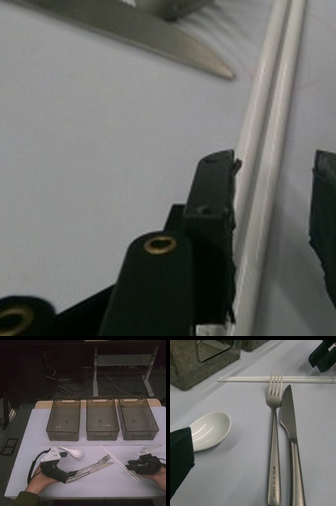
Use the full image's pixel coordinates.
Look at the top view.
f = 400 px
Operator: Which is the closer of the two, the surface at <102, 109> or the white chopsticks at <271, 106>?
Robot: the white chopsticks at <271, 106>
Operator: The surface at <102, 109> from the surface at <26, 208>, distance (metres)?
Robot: around 0.046 m
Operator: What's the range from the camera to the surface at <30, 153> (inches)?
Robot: around 6.5 in
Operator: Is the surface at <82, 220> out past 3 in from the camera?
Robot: yes
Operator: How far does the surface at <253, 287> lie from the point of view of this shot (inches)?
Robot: around 4.7 in
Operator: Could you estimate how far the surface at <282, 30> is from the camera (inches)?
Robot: around 6.0 in
